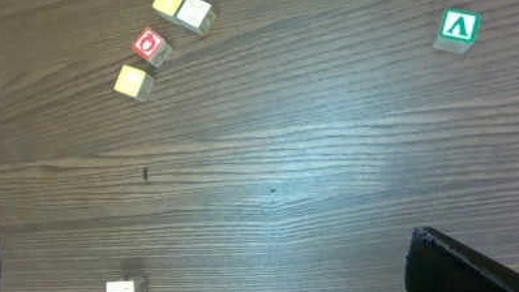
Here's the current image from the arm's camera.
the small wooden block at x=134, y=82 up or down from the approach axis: down
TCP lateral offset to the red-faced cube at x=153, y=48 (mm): 54 to the left
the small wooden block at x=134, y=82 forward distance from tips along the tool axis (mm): 359
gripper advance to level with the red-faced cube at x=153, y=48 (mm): 378
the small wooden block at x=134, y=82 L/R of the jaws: left
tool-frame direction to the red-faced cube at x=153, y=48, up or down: down
